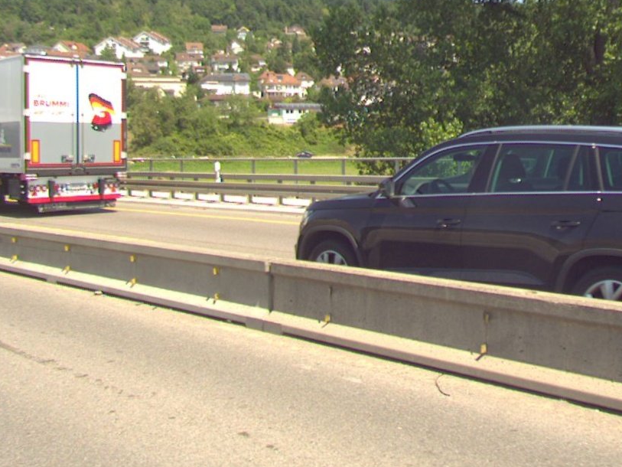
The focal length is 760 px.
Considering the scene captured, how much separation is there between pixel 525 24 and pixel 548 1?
11.8 feet

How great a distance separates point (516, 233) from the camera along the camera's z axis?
5.41 meters

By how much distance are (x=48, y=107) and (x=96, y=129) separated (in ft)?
4.08

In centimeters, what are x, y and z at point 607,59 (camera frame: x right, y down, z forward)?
(1183, -670, 2881)

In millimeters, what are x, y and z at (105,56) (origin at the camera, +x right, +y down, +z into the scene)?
(-5171, -4410, 19954)

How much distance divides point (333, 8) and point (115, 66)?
13433 millimetres

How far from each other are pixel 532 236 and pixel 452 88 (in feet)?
78.0

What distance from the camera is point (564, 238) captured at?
17.1ft

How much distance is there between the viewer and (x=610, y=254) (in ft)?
16.2

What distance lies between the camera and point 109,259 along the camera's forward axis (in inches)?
341

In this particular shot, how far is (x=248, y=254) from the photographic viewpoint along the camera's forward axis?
11774 millimetres

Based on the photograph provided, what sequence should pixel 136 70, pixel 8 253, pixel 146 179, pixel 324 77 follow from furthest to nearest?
pixel 324 77
pixel 146 179
pixel 136 70
pixel 8 253

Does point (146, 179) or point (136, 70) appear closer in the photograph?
point (136, 70)

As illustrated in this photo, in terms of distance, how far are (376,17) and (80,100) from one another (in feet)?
43.7

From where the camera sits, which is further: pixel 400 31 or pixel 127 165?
pixel 400 31

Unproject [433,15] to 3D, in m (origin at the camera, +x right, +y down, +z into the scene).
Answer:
(5.77, -10.02, 35.05)

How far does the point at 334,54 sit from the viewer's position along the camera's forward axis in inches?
1151

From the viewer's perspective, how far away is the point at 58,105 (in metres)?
19.6

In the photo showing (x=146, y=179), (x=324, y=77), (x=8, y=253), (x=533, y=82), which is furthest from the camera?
(x=324, y=77)

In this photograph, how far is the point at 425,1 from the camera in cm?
3187

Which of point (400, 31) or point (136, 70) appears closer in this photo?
point (136, 70)

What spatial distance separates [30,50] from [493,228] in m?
15.9

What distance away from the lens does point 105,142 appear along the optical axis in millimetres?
20192
